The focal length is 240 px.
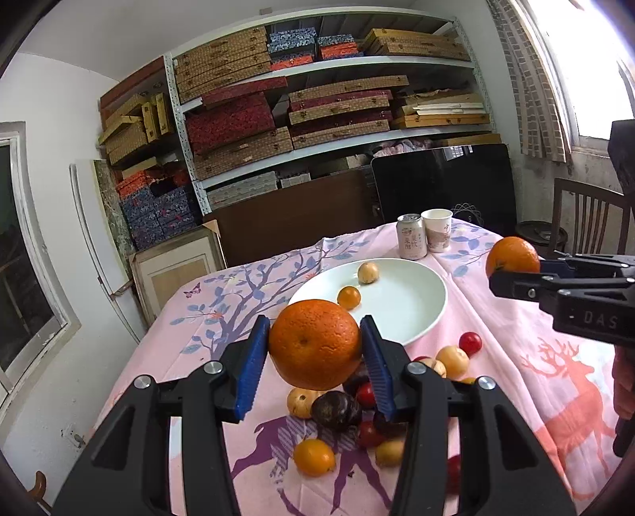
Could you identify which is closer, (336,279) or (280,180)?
(336,279)

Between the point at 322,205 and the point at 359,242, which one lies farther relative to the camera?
the point at 322,205

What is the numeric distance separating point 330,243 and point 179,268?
3.149 feet

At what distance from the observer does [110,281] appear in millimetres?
1065

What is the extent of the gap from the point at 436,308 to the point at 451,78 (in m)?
1.846

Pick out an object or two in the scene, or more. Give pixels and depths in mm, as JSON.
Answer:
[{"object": "round white ceramic plate", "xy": [430, 310], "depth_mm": 328}, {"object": "small orange kumquat-like fruit", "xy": [348, 298], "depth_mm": 387}, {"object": "pale tan round fruit", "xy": [368, 274], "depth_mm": 445}, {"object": "large round orange", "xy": [314, 345], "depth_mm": 99}]

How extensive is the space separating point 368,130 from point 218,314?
115.3 cm

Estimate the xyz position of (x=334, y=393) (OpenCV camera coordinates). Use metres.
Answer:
(0.020, 0.130, 0.214)

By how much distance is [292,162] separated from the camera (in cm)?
130.8

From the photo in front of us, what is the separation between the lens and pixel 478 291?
34.0 centimetres

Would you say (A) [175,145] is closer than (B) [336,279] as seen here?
No

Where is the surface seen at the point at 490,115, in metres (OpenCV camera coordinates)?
(1.204, -0.995, 1.107)

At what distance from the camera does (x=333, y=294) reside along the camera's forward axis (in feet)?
1.481

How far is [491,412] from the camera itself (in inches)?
1.79

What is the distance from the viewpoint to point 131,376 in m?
0.328

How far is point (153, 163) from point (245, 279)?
1.255 meters

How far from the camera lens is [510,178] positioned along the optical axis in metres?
1.105

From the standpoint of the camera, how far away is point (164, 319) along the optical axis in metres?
0.513
